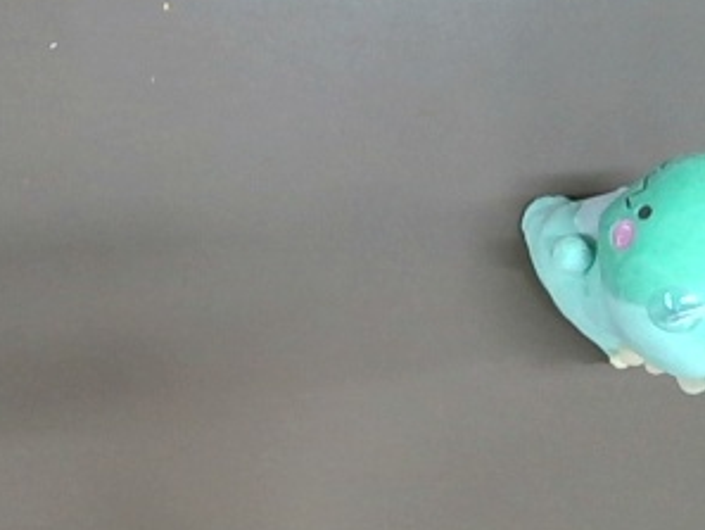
Query: Give the 3D distance separating the surface at 96,245 and the surface at 468,336.
[A] 167 mm
[B] 278 mm
Result: [B]
Query: Camera-to-surface at 580,405 range?
[A] 711 mm
[B] 476 mm
Result: [A]
Query: Distance between the surface at 240,495 and the surface at 369,474 please
[A] 98 mm
[B] 184 mm
Result: [A]
Query: Let me know the depth of the surface at 468,336.
[A] 421 mm
[B] 689 mm
Result: [B]
Query: How far does the surface at 373,272 lie from the point of view of this shot?
[A] 2310 mm
[B] 1530 mm
[C] 671 mm
[D] 1013 mm
Result: [C]
